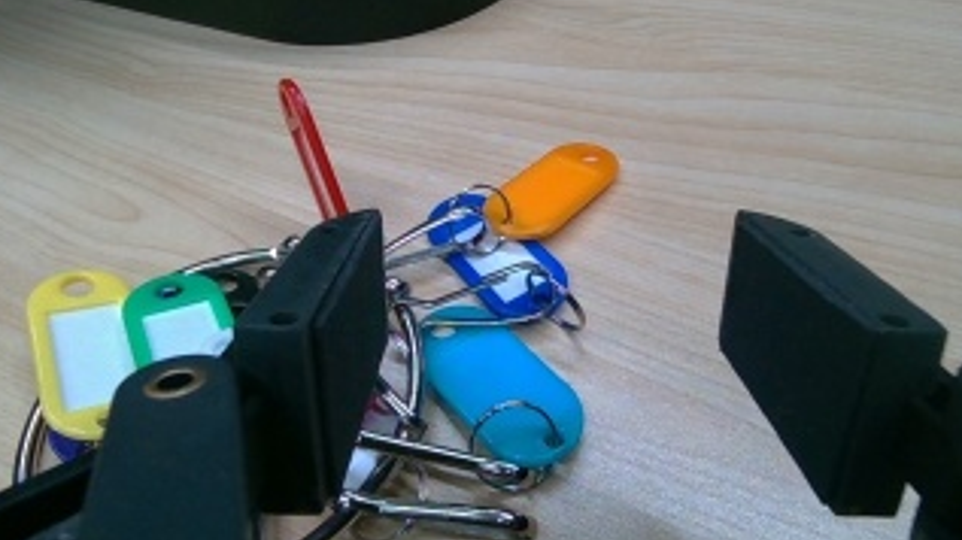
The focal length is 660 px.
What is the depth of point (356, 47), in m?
0.250
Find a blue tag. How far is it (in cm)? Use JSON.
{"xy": [505, 395], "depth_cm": 13.6}
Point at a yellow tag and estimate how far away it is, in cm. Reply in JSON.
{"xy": [80, 350], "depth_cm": 14.3}
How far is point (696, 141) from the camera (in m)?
0.202
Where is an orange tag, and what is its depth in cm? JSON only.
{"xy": [544, 195], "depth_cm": 18.0}
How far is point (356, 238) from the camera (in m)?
0.092
